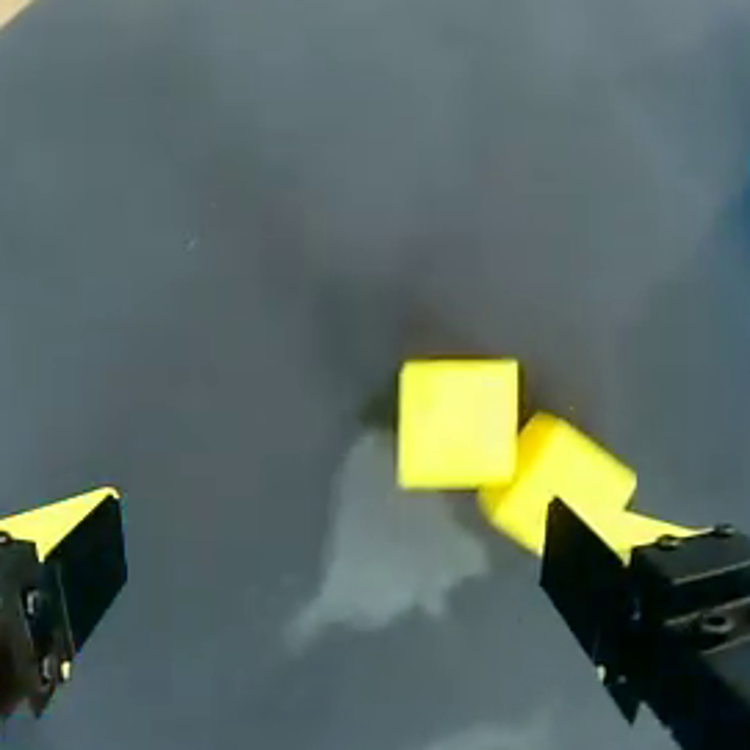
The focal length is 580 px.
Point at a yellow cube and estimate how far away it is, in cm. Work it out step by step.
Position in the image: (455, 402)
Opposite edges: (399, 424), (516, 424)
Span in the image = 516 - 399 = 117 px
Physical span ~ 3.1 cm
Distance = focal length * physical span / span in the image = 580 * 3.1 / 117 = 15.4 cm
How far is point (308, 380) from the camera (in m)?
0.180
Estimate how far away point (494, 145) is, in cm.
18.6
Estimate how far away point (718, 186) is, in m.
0.176
